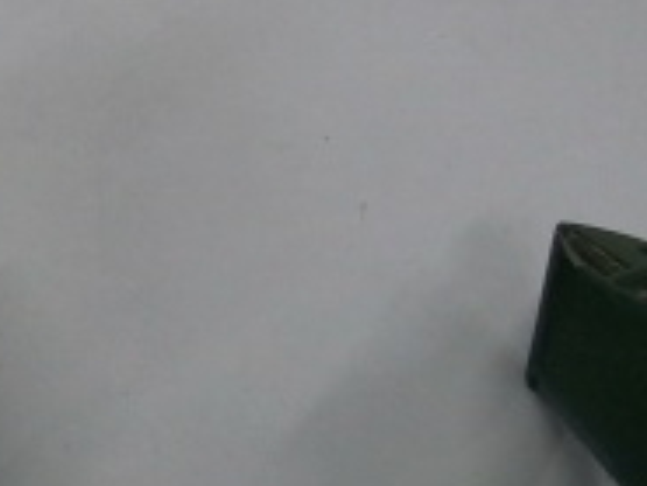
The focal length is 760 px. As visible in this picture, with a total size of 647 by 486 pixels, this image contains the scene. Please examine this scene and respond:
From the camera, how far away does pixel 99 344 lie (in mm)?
100

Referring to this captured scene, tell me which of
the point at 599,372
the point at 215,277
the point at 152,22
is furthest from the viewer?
the point at 152,22

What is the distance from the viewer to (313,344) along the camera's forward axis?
4.15 inches

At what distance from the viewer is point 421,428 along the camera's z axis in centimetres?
10.3

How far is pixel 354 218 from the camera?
11.6 cm

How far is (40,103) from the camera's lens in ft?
0.381

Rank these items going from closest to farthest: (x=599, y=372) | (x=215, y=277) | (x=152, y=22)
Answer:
(x=599, y=372), (x=215, y=277), (x=152, y=22)

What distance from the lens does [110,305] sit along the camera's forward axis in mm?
103

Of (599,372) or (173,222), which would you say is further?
(173,222)

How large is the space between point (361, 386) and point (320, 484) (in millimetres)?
15

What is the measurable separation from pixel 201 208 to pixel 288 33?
0.038 m

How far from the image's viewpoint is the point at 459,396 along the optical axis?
10.6 centimetres

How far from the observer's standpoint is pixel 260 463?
0.316ft

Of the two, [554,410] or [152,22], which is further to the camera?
[152,22]

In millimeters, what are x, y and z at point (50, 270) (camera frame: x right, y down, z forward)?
(-39, 4, 103)

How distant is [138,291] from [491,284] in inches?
1.99

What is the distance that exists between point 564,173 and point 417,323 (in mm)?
37

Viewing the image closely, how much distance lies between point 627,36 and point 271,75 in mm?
63

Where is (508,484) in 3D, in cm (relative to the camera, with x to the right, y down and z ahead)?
(2.3, 3.1, 10.2)

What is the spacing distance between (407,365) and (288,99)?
47mm

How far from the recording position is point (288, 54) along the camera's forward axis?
0.129 meters

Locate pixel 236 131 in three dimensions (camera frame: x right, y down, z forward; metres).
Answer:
(-0.014, -0.018, 0.120)
